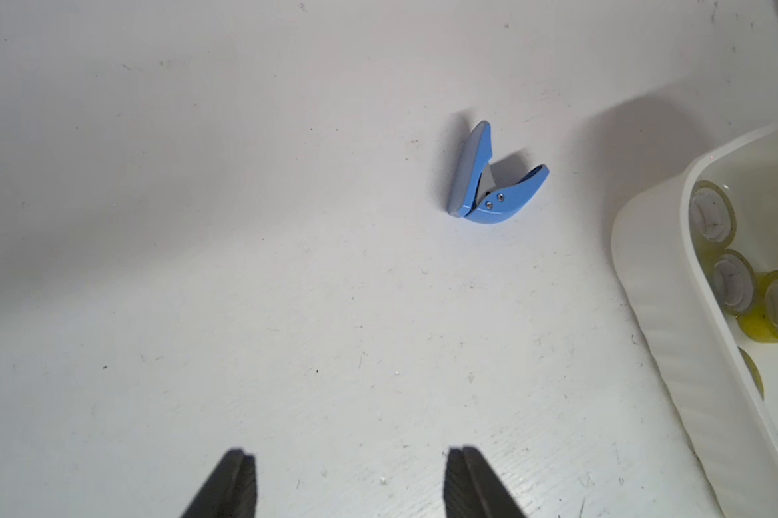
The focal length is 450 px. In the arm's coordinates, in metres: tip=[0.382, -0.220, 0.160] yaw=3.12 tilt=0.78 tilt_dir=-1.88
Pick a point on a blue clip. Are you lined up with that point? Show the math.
Blue clip: pixel (483, 202)
Spot straight below the gripper: (278, 395)
Gap right in the picture ≈ 0.112 m
Gap up in the picture ≈ 0.098 m
Picture right, in the arm's axes = (cos(yaw), sin(yaw)) = (cos(3.12), sin(3.12)) = (-1.000, 0.022)
Picture up, in the arm's axes = (-sin(yaw), cos(yaw)) = (-0.022, -1.000)
Move = gap right × picture right + gap up × picture up = 0.112 × (-1.000, 0.022) + 0.098 × (-0.022, -1.000) = (-0.114, -0.096) m
Goal = tip + move = (0.382, -0.220) + (-0.114, -0.096) = (0.268, -0.316) m
Length of the move = √((-0.114)² + (-0.096)²) = 0.149 m
Lined up (within 0.02 m)? 0.149 ≥ 0.02, so no
